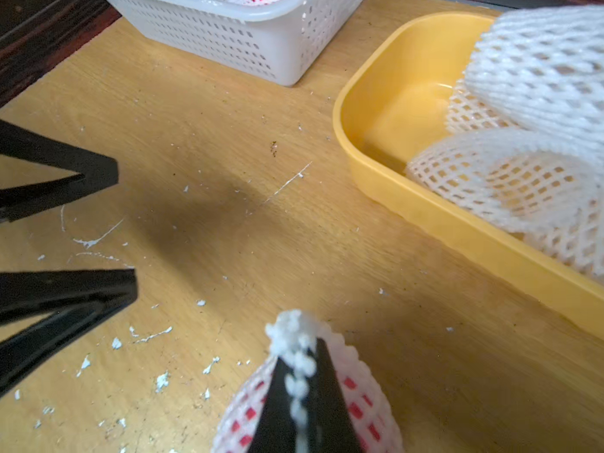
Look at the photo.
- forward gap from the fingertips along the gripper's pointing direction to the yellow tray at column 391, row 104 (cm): 22
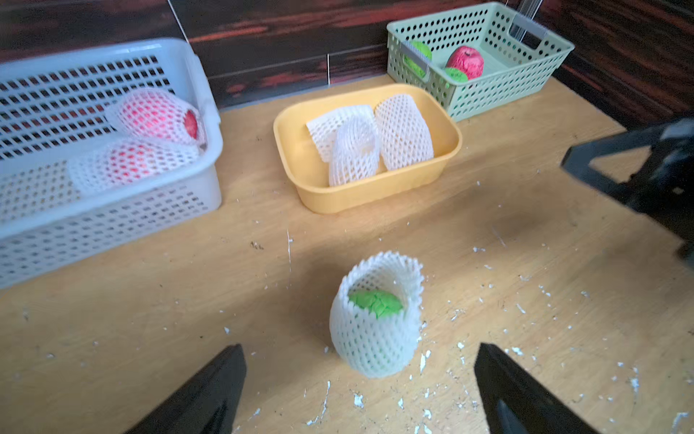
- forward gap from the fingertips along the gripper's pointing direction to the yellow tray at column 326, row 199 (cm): 21
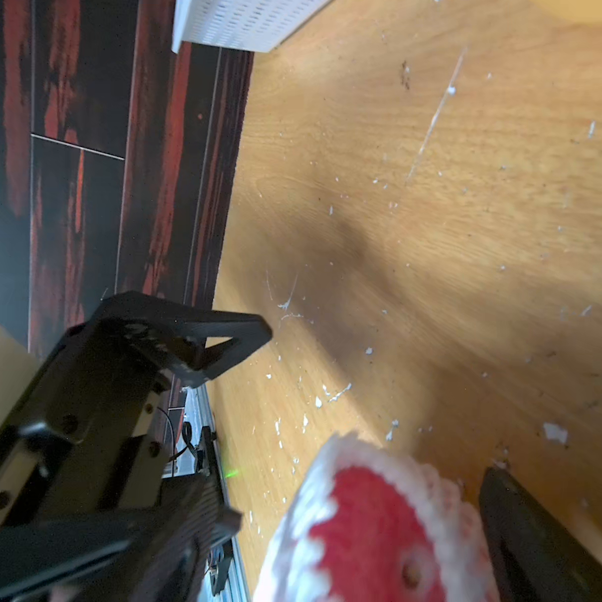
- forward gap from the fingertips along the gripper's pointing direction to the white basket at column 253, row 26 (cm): 34
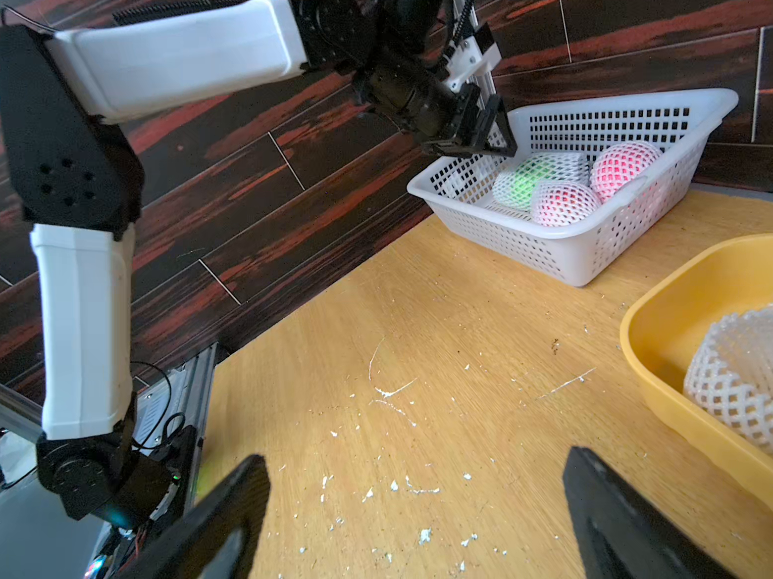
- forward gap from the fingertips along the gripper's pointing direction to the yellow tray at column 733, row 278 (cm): 18
